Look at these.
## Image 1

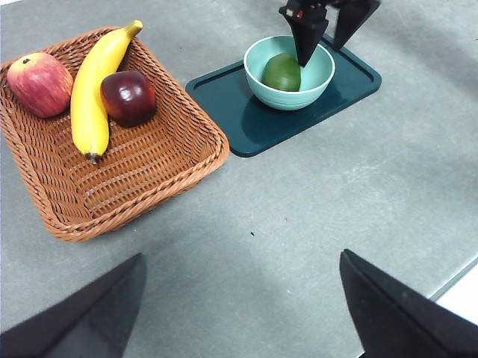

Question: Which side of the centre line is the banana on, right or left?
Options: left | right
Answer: left

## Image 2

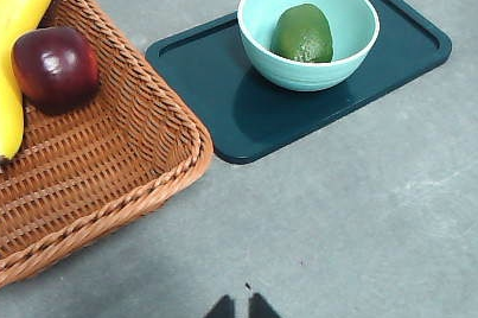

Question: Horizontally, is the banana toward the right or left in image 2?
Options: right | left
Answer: left

